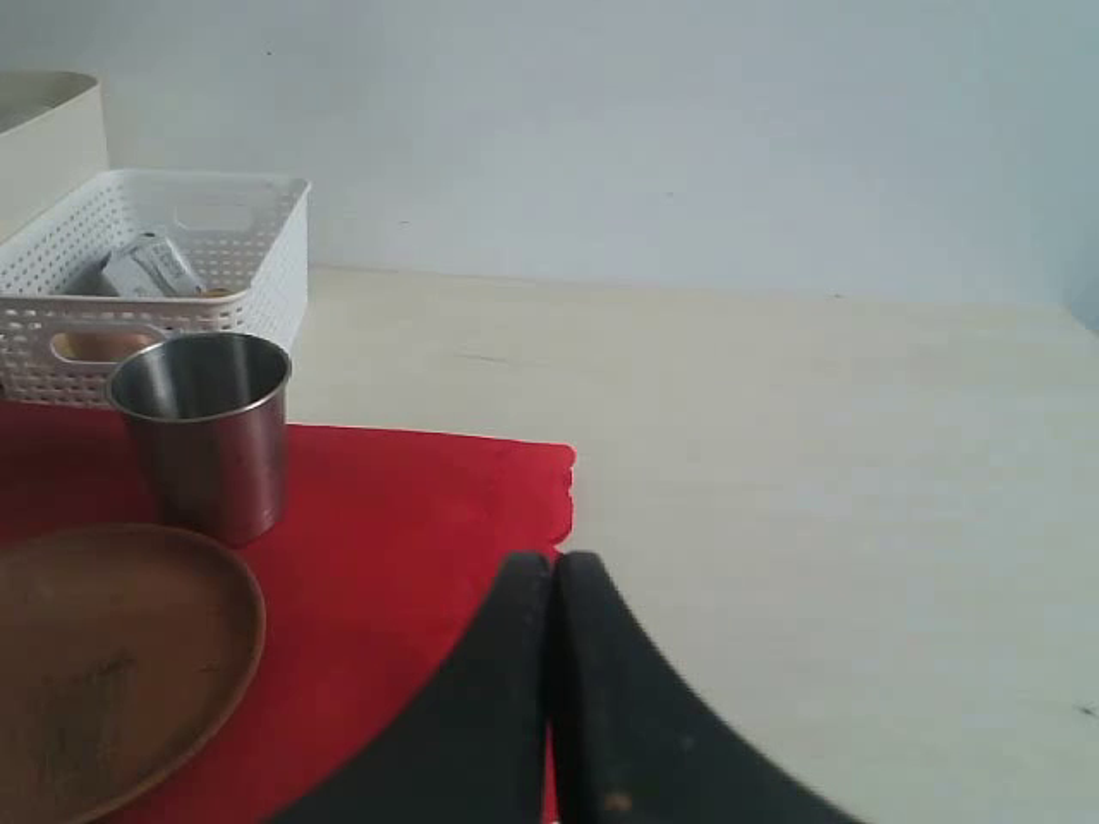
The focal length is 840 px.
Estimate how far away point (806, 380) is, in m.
0.575
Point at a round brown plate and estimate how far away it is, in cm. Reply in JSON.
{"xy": [131, 625], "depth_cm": 34.7}
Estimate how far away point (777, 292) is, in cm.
69.4
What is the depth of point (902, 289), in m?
0.685
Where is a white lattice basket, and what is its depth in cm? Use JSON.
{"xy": [237, 224], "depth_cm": 62.4}
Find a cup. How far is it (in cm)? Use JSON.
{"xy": [200, 399], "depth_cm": 40.9}
